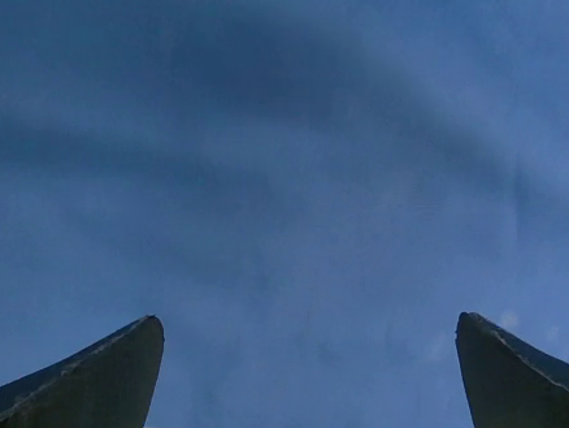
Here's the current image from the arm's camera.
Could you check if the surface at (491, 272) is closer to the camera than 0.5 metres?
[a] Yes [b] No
a
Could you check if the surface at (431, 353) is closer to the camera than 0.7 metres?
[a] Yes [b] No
a
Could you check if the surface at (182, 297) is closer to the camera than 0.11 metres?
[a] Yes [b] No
b
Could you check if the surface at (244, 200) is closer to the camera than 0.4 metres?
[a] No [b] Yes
b
